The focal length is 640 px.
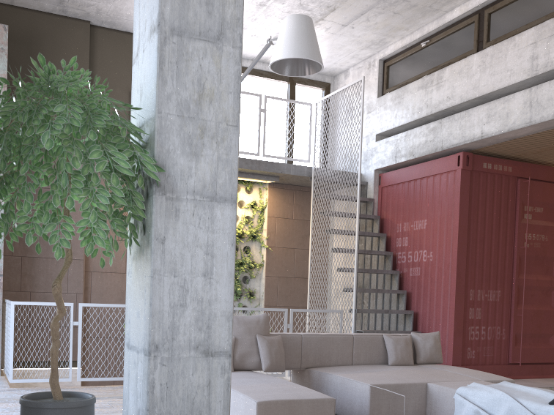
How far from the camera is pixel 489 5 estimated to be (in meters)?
8.84

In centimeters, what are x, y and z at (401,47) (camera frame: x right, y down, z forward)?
(187, -237, 1035)

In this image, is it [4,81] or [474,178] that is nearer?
[4,81]

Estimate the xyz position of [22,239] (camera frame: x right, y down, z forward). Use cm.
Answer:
(-364, 45, 913)

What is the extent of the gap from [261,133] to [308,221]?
1692 mm

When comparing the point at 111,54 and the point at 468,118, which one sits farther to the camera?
the point at 111,54

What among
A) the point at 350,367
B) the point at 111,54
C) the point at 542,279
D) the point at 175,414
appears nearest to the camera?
the point at 175,414

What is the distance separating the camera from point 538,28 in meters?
7.93

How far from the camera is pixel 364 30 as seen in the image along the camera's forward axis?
10.1 meters

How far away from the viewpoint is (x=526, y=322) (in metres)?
9.20

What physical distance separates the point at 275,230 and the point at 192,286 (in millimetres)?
8086

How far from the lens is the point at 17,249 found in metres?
9.08

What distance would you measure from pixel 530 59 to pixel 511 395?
4.56 meters

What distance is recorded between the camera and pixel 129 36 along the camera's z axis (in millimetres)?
10332

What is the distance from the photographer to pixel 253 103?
11324 millimetres

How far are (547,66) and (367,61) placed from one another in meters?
3.85

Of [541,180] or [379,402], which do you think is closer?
[379,402]

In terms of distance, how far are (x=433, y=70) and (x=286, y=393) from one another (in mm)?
6328

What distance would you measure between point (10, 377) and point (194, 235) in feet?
17.0

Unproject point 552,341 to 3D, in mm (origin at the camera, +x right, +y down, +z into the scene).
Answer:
(4054, 1968, 9406)

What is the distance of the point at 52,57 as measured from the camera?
9.66 meters

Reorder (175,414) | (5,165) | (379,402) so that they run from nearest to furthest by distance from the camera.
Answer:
(5,165), (175,414), (379,402)

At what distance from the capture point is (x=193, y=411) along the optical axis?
2869 mm
